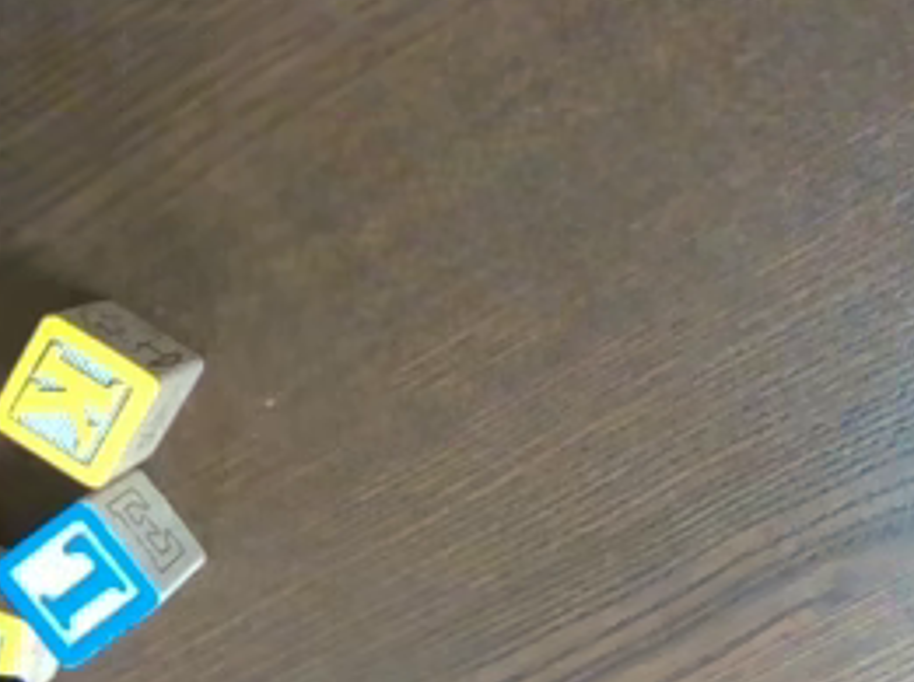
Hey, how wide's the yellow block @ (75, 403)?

1.2 in

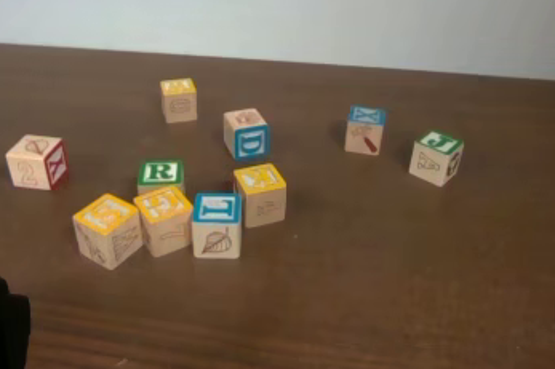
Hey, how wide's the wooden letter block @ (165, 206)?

1.2 in

